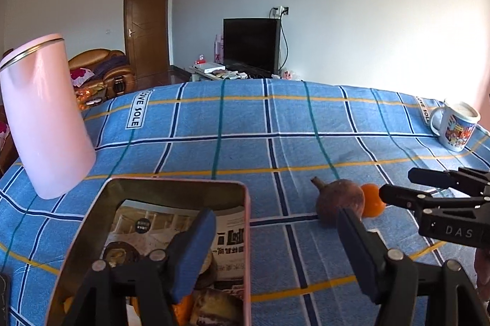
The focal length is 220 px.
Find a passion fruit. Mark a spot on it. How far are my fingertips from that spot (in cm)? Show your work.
Where the fingertips would meet: pixel (275, 212), depth ~ 13.1 cm
Passion fruit: pixel (337, 202), depth ~ 18.5 cm
Forward = object depth - fingertip depth = 18.5 - 13.1 = 5.4 cm
Right of the fingertips ~ 5.5 cm
Down from the fingertips ~ 0.7 cm
Distance = sqrt(forward**2 + right**2 + down**2) = sqrt(5.4**2 + 5.5**2 + 0.7**2) = 7.7 cm
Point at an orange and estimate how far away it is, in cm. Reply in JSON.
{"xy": [373, 201], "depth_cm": 20.7}
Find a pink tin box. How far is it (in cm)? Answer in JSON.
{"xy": [225, 194], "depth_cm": 19.4}
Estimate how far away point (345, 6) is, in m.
1.074
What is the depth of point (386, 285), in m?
0.059
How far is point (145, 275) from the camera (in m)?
0.060
